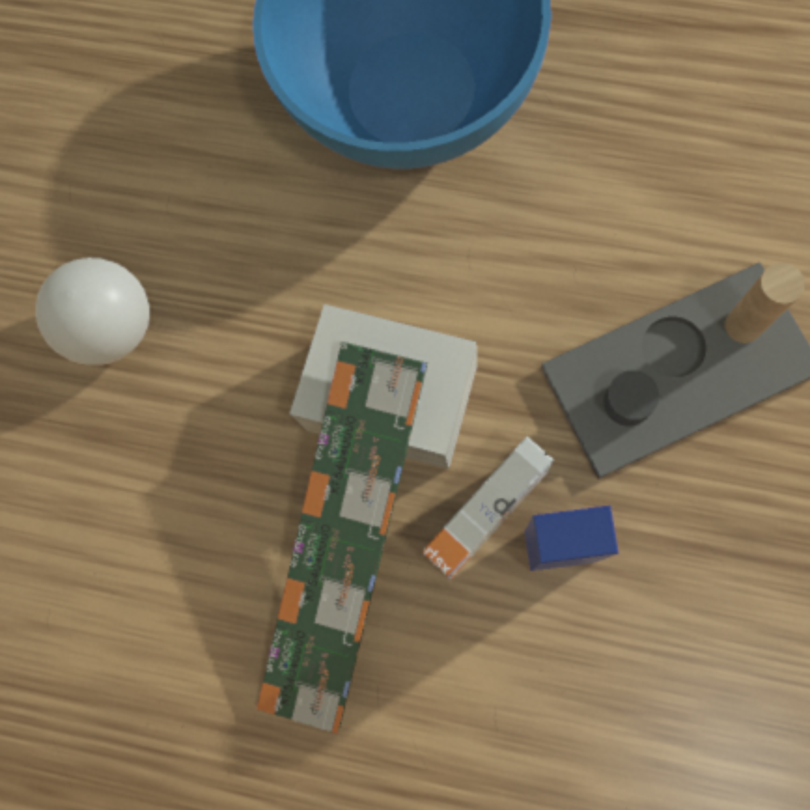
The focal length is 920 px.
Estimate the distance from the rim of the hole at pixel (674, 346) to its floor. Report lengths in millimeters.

8

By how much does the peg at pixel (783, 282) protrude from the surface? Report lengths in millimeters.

66

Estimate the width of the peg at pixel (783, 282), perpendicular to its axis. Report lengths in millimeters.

20

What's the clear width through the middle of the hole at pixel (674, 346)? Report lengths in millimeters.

34

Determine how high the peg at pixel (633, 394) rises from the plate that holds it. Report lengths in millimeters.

19

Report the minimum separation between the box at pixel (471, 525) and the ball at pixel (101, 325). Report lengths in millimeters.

189

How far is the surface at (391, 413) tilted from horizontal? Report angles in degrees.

18

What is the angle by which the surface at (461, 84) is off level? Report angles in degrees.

0

